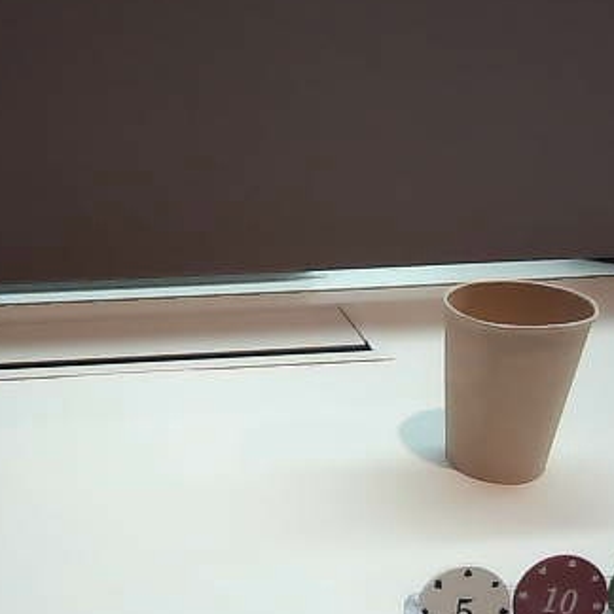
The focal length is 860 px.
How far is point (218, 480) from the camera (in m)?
0.464
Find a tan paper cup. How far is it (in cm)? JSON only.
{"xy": [514, 334], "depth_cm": 41.4}
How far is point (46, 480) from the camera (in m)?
0.466
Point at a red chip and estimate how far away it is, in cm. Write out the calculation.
Location: (559, 595)
Opposite edges: (514, 600), (607, 600)
Apparent size = 607 − 514 = 93 px
Physical size ≈ 3.8 cm
Distance = focal length × physical size ÷ apparent size = 860 × 3.8 ÷ 93 = 35.1 cm
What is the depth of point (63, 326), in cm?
67.5
